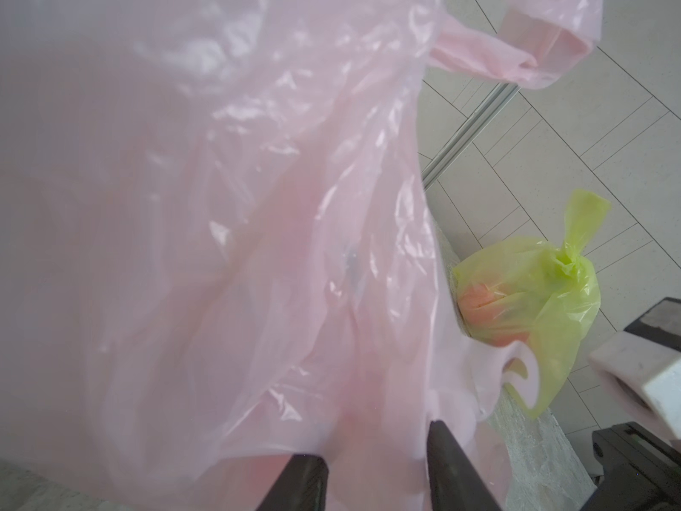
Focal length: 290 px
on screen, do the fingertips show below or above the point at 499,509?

above

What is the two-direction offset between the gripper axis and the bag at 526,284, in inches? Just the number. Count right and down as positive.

[9.3, 5.7]

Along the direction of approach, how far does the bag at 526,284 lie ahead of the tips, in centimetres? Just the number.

33.7

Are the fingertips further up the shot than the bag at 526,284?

no

